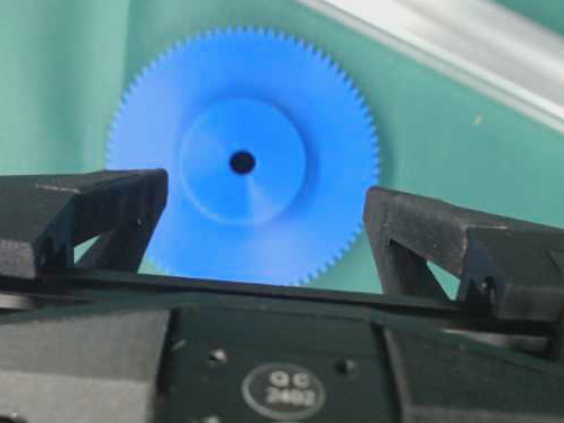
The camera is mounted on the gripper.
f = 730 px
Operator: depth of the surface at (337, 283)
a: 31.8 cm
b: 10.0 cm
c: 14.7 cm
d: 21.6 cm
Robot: a: 31.8 cm
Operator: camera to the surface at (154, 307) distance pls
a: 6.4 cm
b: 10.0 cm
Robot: b: 10.0 cm
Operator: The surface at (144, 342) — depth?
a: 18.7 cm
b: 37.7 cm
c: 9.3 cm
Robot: c: 9.3 cm
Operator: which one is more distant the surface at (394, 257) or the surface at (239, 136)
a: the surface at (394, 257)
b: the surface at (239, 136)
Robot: b: the surface at (239, 136)
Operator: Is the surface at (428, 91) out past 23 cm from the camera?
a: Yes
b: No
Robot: a: Yes
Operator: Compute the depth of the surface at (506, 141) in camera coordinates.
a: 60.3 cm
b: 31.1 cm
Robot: b: 31.1 cm
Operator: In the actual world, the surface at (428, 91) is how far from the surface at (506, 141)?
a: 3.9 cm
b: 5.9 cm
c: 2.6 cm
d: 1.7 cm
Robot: a: 3.9 cm
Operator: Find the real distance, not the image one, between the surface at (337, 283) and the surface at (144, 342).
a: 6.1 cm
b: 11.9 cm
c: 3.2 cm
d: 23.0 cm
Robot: d: 23.0 cm
